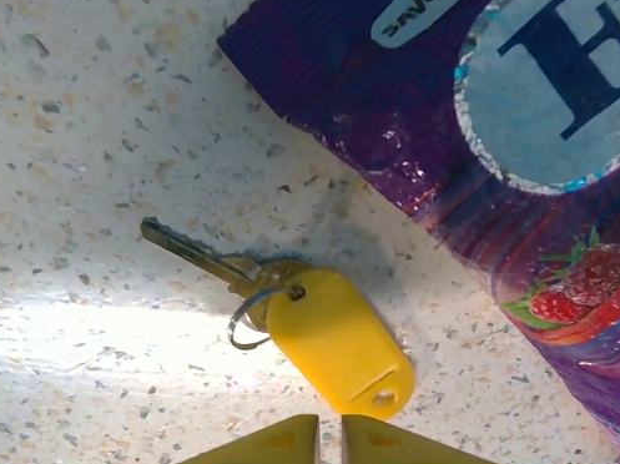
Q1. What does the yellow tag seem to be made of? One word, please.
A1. Plastic

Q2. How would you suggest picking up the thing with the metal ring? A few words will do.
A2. Grip the tag by its sides

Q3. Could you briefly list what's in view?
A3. A key with a yellow tag, a purple packet, a speckled surface and gripper tips

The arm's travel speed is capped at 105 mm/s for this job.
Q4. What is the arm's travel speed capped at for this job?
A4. The arm's travel speed is capped at 105 mm/s.

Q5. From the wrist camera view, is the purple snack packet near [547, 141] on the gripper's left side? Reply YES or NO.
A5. NO.

